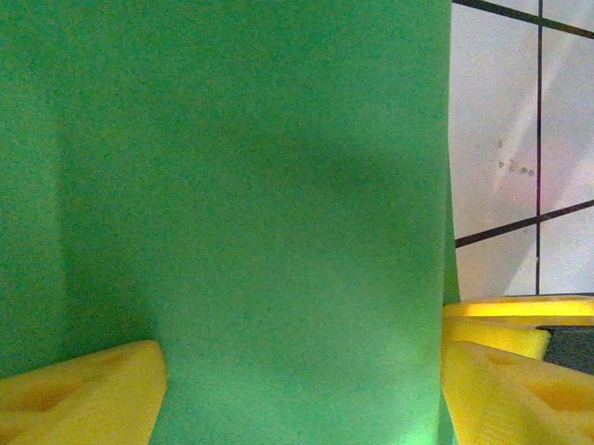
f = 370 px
Tell me the distance from the viewpoint to the green sheet at column 224, row 173. I need it in centimetres. Number only.
9.1
Checking alignment with the green sheet at column 224, row 173: does the arm go left or right?
left
